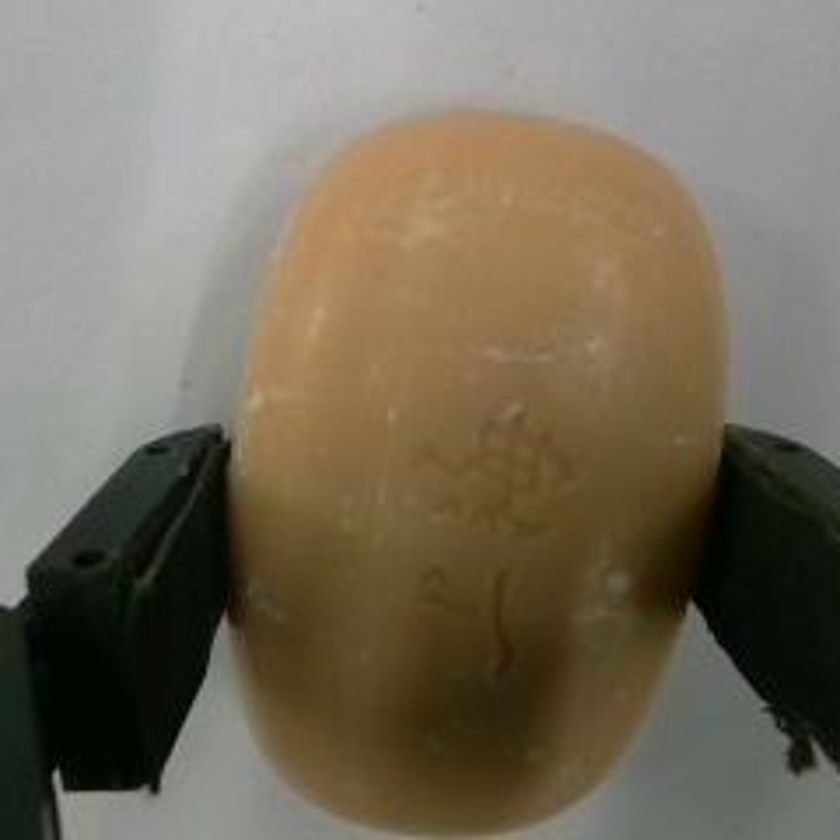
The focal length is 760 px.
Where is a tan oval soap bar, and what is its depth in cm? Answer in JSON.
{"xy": [477, 435], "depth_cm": 7.3}
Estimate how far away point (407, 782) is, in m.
0.081
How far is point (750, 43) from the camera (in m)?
0.102
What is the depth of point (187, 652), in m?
0.077
